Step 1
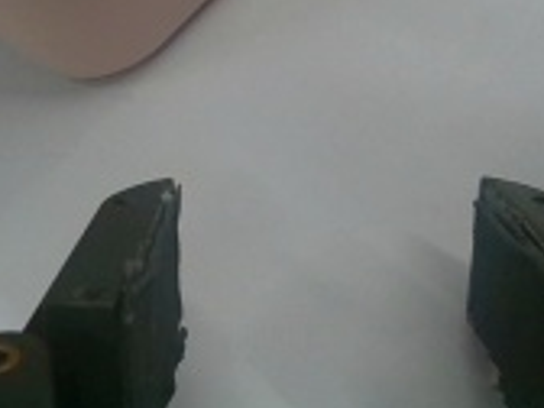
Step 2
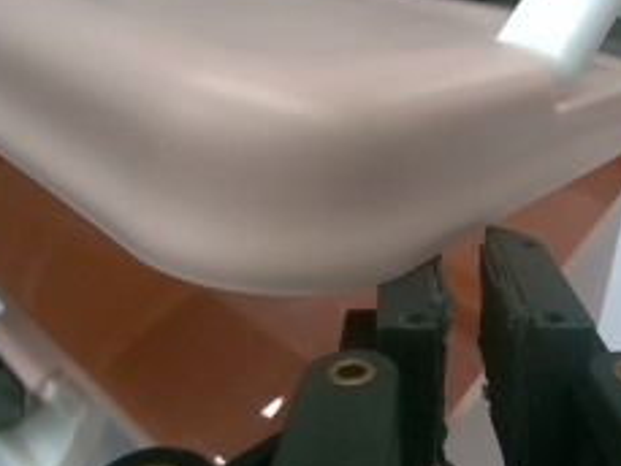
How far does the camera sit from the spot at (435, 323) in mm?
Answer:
77
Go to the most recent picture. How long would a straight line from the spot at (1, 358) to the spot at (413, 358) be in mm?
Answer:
140
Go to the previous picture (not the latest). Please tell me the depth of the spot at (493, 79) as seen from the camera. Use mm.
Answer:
137
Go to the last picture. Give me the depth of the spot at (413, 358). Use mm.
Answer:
77
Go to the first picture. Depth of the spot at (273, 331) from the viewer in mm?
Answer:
121
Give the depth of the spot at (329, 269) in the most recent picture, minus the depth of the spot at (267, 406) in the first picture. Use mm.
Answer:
-35
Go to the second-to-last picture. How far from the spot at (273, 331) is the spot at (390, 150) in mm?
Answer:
41
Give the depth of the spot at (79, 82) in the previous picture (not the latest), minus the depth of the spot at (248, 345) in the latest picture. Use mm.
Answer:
-152
